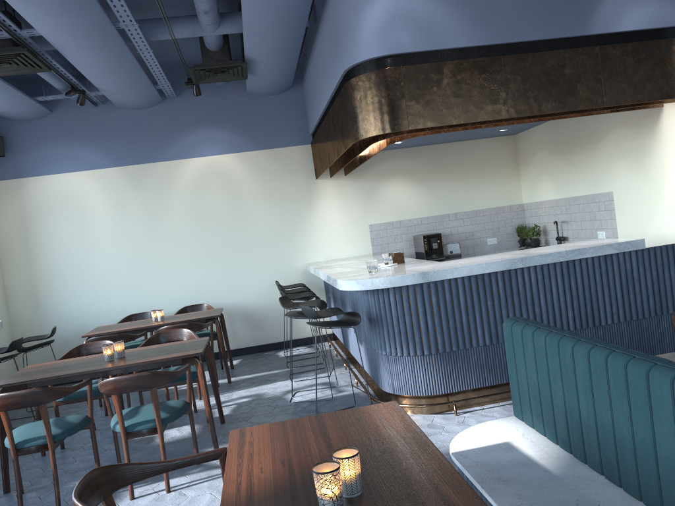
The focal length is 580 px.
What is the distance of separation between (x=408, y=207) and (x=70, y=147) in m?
4.49

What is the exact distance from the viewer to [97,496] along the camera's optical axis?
6.63 feet

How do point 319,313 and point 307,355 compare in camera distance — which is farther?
point 307,355

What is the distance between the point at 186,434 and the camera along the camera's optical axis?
481cm

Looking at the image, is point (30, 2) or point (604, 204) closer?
point (30, 2)

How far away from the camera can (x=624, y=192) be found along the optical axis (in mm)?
6047

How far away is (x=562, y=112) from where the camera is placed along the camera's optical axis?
4973mm

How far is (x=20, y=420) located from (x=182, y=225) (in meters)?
2.93

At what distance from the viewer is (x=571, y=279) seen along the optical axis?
4.57 m

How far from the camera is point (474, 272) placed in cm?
443

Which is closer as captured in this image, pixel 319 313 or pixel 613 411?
pixel 613 411

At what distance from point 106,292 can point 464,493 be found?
22.4 ft

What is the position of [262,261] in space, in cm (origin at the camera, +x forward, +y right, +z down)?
(783, -101, 12)

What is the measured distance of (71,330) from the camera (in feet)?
24.6

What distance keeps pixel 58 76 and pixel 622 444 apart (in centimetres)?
620

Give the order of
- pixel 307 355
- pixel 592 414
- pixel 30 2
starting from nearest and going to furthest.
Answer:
pixel 592 414, pixel 30 2, pixel 307 355

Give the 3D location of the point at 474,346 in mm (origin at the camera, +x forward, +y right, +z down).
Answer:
(4468, 1051, 713)

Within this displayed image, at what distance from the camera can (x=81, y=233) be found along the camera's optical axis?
7496 millimetres

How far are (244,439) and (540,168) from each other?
6.50m

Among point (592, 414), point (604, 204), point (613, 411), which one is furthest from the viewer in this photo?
point (604, 204)

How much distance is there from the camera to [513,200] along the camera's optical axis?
8.30 meters

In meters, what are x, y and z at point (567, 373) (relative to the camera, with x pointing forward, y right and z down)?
(2.34, 0.92, 0.48)

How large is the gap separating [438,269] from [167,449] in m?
2.51
